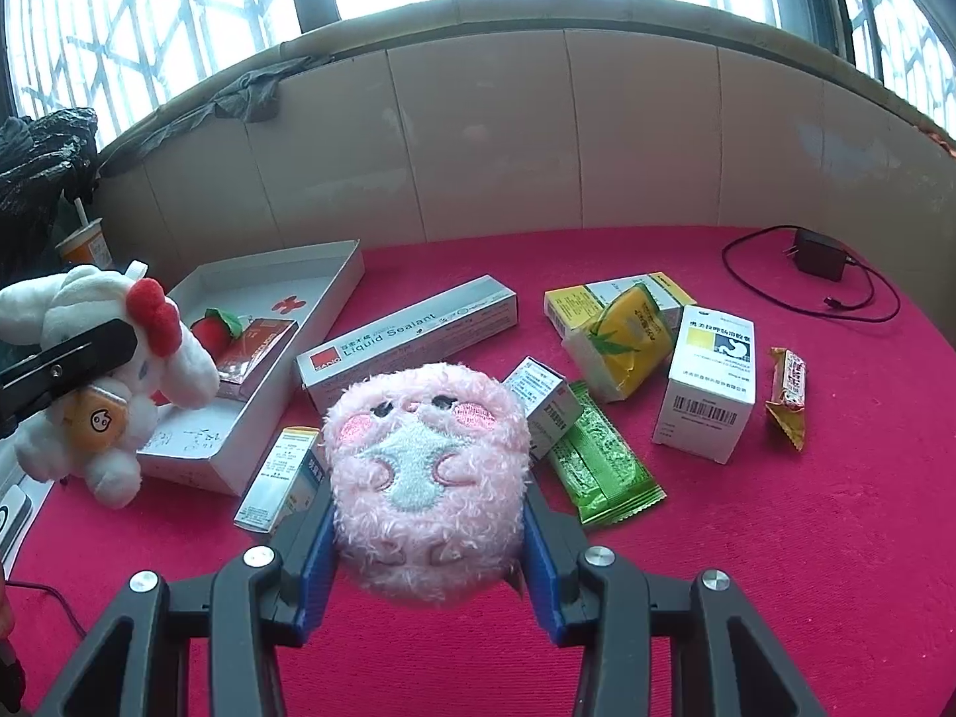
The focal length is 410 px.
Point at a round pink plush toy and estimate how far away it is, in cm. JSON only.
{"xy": [428, 448], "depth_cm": 10.1}
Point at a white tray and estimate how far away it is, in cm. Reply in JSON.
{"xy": [203, 436], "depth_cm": 28.8}
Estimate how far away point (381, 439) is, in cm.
10.5
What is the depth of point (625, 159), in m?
0.39
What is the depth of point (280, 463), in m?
0.21
